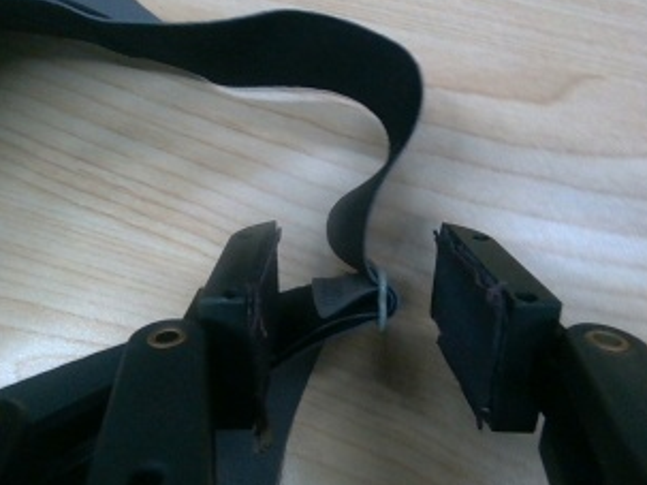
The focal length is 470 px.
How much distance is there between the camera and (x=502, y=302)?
0.07 metres

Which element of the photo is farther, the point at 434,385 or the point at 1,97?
the point at 1,97

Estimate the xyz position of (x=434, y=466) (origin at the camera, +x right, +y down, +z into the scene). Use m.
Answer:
(0.026, 0.052, 0.108)

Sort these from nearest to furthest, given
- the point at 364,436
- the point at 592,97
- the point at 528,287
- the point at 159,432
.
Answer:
the point at 159,432
the point at 528,287
the point at 364,436
the point at 592,97

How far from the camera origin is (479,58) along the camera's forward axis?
0.458 feet

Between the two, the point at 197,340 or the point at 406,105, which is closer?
the point at 197,340

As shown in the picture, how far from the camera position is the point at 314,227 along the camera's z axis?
12.7cm

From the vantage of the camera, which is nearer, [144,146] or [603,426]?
[603,426]

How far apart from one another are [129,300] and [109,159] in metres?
0.04

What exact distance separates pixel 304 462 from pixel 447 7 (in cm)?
13.8

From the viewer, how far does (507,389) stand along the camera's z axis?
75 mm

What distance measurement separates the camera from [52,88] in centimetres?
14.6

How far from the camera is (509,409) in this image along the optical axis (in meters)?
0.08

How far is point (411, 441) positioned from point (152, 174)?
3.97 inches

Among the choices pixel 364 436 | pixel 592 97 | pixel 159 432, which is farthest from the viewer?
pixel 592 97

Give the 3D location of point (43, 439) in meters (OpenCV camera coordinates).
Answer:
(-0.035, 0.024, 0.056)

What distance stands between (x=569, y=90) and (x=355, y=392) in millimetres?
104

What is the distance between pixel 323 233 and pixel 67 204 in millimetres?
76

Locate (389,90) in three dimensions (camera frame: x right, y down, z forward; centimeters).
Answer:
(1.8, -4.3, 13.1)

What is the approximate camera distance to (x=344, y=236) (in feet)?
0.40

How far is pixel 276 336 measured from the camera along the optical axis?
0.09 metres

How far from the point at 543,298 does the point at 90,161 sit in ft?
0.42

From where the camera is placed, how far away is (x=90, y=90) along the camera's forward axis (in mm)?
145
